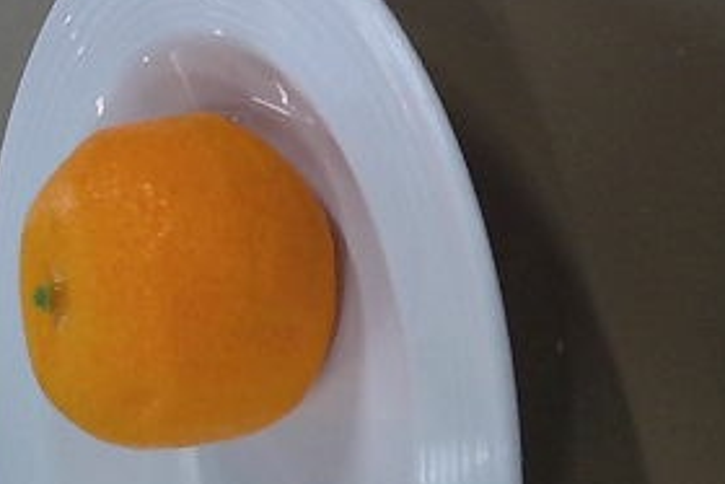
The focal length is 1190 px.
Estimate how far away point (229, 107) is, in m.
0.269
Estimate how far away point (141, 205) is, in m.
0.236
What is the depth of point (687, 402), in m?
0.193
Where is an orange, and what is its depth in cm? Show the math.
Location: (179, 249)
Opposite edges: (151, 119), (205, 441)
Apparent size = √((205 − 151)² + (441 − 119)²) = 326 px
True size ≈ 6.8 cm
Depth = focal length × true size ÷ apparent size = 1190 × 6.8 ÷ 326 = 24.8 cm
